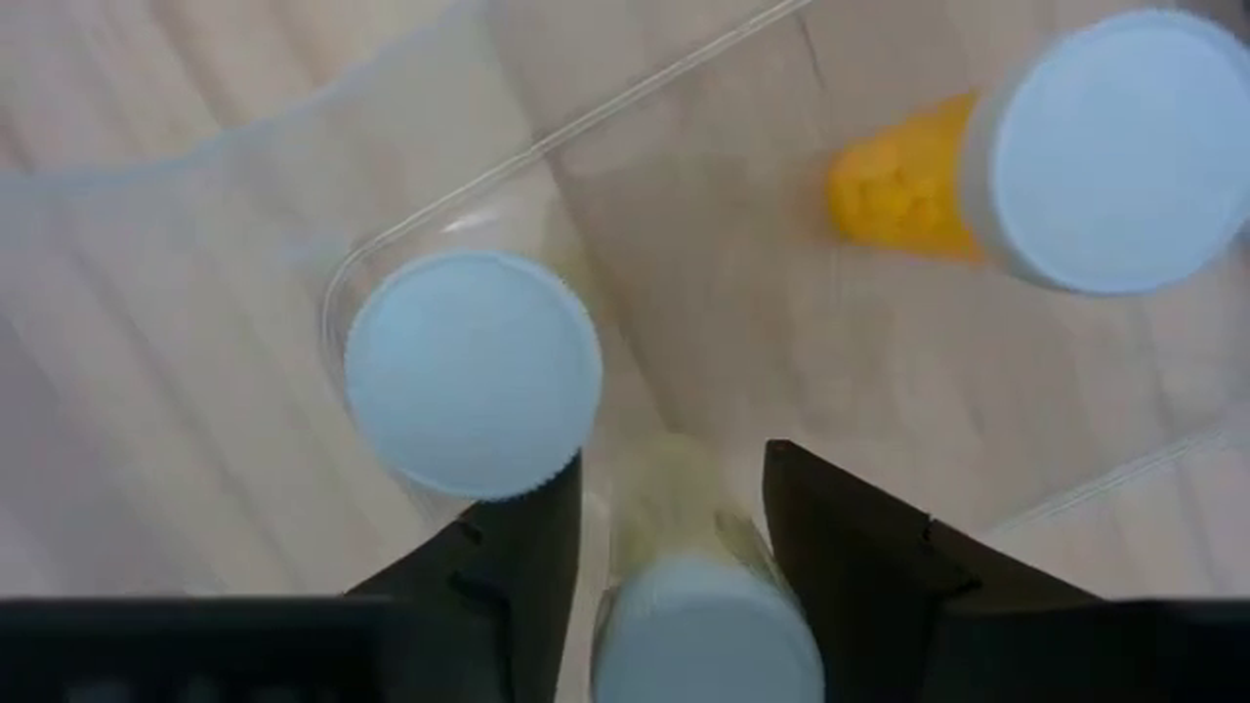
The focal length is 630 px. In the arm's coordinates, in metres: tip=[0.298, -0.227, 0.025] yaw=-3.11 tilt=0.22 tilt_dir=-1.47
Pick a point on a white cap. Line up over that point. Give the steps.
White cap: pixel (471, 358)
Where the gripper would land: (683, 459)
Offset right in the image ≈ -0.023 m
Offset up in the image ≈ 0.025 m
Image right, in the arm's axes = (cos(yaw), sin(yaw)) = (cos(-3.11), sin(-3.11)) = (-1.000, -0.032)
Image up, in the arm's axes = (-sin(yaw), cos(yaw)) = (0.032, -1.000)
Move = offset right × image right + offset up × image up = -0.023 × (-1.000, -0.032) + 0.025 × (0.032, -1.000) = (0.024, -0.024) m
Goal = tip + move = (0.298, -0.227) + (0.024, -0.024) = (0.322, -0.251) m
Length of the move = √(0.024² + (-0.024)²) = 0.034 m
Lined up to begin with (within 0.02 m)? 0.034 ≥ 0.02, so no
